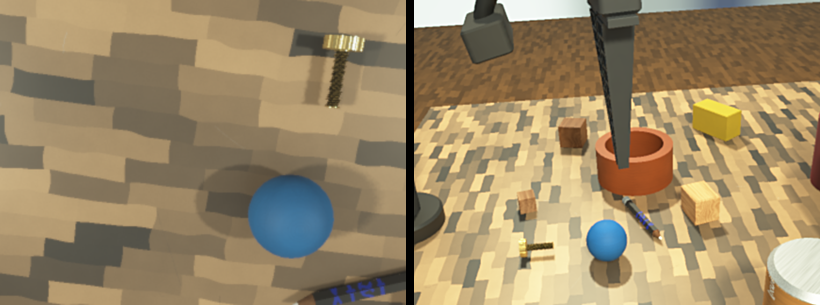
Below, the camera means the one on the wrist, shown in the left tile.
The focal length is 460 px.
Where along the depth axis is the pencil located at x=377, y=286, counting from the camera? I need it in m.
0.259 metres or so.
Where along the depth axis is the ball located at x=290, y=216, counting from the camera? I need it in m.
0.215 metres or so.
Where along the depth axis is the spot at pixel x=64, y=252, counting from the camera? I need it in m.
0.258 metres or so.
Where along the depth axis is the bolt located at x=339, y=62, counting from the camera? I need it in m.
0.231 metres or so.
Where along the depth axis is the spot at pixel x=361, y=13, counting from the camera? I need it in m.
0.239 metres or so.
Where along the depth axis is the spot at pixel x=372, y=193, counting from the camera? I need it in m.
0.258 metres or so.
